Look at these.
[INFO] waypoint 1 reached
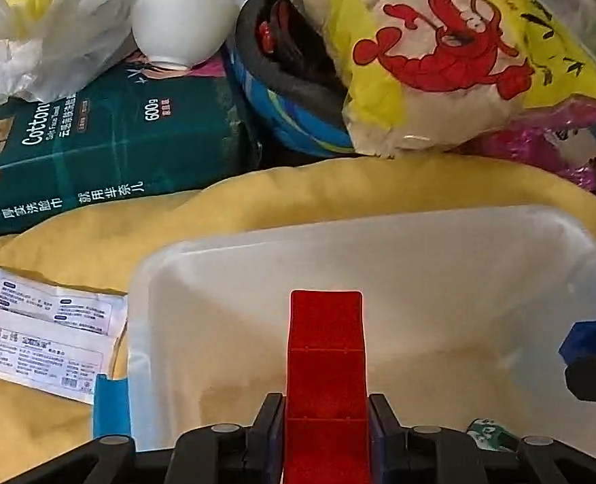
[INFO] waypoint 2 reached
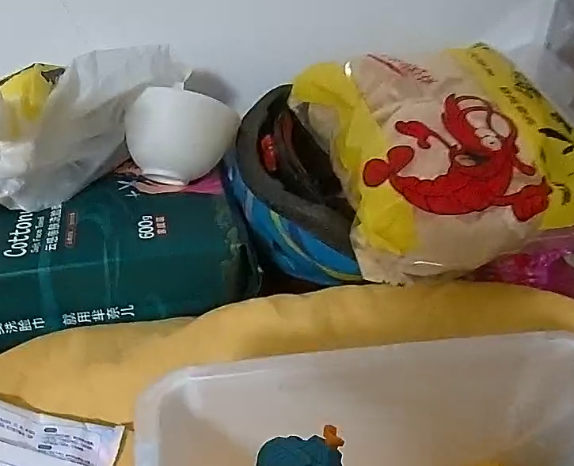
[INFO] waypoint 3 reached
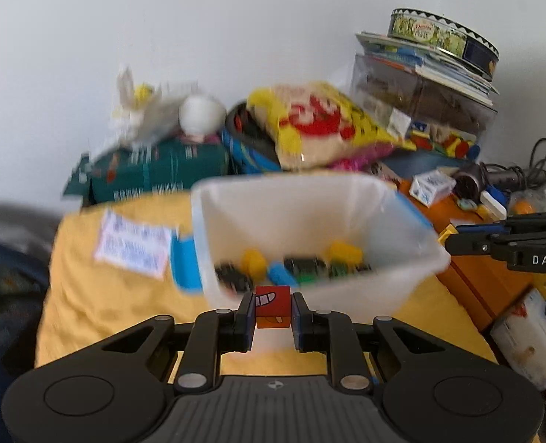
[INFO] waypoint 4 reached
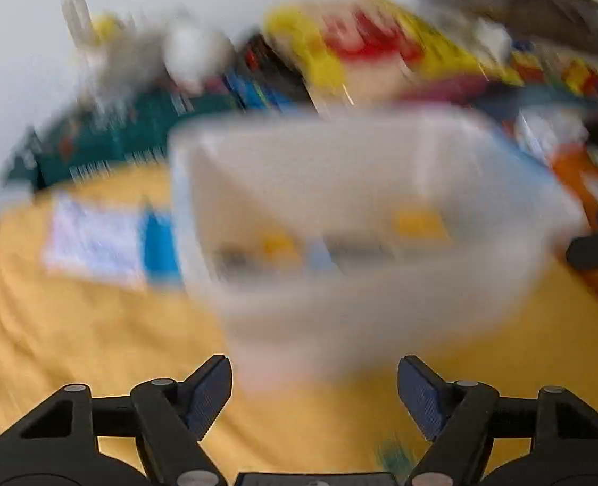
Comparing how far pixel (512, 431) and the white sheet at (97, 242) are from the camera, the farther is the white sheet at (97, 242).
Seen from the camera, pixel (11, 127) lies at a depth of 51.8 cm.
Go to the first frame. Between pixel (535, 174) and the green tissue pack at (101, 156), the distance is 34.7 cm.
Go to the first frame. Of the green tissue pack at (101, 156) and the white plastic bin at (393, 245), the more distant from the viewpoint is the green tissue pack.
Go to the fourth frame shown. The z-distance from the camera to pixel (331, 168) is 34.6 cm.
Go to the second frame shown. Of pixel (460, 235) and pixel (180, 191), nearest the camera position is pixel (460, 235).
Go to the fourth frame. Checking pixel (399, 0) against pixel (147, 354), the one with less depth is pixel (147, 354).
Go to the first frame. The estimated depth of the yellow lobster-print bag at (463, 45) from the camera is 33.1 cm.
